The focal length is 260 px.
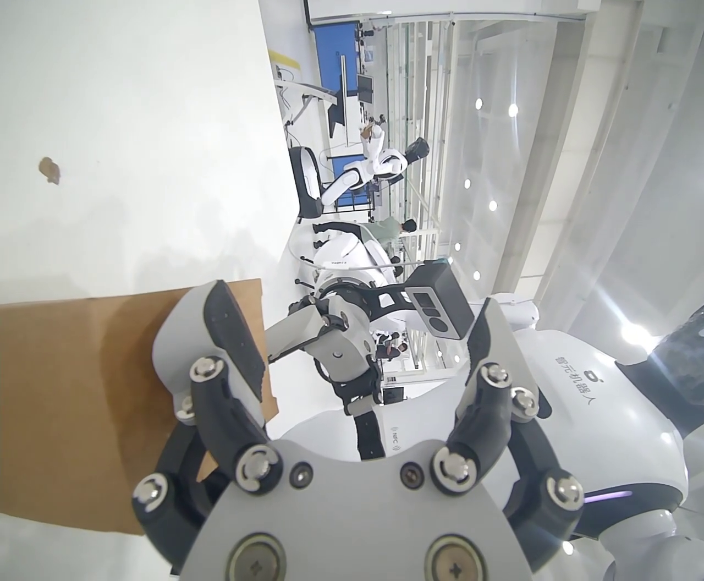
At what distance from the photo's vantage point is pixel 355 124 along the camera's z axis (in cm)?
268.1

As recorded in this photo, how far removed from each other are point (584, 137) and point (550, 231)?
5.770 feet

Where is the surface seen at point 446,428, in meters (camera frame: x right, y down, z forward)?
(0.138, 0.217, 0.408)

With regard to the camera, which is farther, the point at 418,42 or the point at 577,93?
the point at 418,42

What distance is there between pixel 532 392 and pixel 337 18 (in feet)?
18.91

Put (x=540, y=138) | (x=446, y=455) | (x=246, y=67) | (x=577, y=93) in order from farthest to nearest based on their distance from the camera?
(x=540, y=138) → (x=577, y=93) → (x=246, y=67) → (x=446, y=455)

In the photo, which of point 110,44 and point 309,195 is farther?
point 309,195

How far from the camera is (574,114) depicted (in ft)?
11.81

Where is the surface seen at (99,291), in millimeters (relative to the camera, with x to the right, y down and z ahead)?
(-157, 0, 151)

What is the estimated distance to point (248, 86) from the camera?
1.318ft

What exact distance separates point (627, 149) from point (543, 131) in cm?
139.1

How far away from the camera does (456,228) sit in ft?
22.20

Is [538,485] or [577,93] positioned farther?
[577,93]

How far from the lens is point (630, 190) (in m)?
3.45

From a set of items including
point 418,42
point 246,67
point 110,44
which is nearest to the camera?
point 110,44

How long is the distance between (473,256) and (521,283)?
4.290ft

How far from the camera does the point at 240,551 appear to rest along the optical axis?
0.148ft

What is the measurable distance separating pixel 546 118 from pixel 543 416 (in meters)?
5.74

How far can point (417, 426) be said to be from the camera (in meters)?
0.43

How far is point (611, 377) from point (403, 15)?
5606mm

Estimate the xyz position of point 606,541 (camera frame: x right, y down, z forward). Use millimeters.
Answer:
(322, 328, 290)

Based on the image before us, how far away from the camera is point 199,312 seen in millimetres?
82

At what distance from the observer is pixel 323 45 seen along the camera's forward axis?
4019mm
